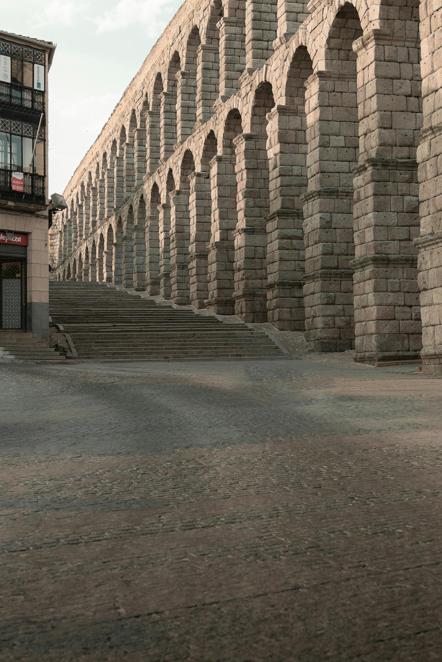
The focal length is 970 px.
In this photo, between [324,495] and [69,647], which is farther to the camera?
[324,495]

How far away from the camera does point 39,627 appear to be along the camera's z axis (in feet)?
11.1

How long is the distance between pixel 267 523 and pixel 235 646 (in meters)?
1.93

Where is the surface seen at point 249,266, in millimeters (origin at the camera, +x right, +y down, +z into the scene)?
(976, -2242, 33633)

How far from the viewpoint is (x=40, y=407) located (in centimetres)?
1252

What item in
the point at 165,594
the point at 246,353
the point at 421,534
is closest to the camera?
the point at 165,594

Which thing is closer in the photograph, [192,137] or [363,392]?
[363,392]

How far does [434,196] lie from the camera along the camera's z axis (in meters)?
18.7

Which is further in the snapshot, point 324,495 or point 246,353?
point 246,353

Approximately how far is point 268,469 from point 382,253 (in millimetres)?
16139

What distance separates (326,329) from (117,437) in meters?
17.8

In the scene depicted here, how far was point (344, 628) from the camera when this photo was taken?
3.27 meters

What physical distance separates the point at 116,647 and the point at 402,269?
2000 cm

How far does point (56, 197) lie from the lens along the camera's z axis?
114ft

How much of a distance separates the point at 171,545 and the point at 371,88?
61.6ft

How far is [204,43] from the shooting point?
40705 mm

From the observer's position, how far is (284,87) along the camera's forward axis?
2909 cm

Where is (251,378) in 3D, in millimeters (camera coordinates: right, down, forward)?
(533, 816, 17046)

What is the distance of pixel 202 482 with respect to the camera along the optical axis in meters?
6.39

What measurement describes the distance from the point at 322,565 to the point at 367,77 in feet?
63.3

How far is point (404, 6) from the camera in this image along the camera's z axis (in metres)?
21.7

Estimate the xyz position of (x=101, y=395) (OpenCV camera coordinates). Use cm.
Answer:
(-170, 91, 1385)

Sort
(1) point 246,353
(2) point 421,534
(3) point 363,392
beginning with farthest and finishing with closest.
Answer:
(1) point 246,353 → (3) point 363,392 → (2) point 421,534
